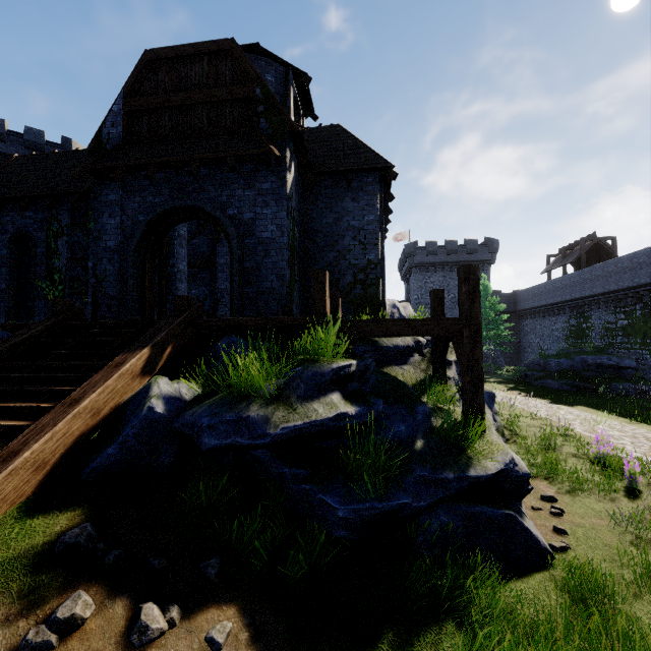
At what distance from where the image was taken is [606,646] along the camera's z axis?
3434 mm

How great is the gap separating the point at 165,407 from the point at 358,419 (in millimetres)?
2775

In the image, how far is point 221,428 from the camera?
4.14m

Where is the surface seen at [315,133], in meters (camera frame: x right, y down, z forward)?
(-0.42, -8.26, 14.02)

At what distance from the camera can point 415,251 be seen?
43312 mm

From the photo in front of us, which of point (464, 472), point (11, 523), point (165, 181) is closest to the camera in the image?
point (11, 523)

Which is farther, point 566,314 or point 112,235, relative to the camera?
point 566,314

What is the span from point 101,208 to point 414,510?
12.1 m

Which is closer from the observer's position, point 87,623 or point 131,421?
point 87,623

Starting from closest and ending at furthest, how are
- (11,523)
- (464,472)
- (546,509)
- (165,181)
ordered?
(11,523) → (464,472) → (546,509) → (165,181)

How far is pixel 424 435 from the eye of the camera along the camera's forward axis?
5645 millimetres

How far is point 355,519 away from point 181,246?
12.9 metres

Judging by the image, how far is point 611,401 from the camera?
1903 centimetres

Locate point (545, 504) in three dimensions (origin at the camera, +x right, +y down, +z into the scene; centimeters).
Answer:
(474, 384, 700)

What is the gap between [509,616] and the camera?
153 inches

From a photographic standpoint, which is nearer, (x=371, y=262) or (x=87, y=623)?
(x=87, y=623)

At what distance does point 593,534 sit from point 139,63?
17041 millimetres

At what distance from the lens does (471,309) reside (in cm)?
630

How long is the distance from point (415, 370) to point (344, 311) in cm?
392

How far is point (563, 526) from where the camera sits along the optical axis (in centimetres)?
616

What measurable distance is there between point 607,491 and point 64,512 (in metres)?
10.4

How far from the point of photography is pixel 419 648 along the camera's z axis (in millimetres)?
3566

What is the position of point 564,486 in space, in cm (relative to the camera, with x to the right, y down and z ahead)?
(573, 388, 782)
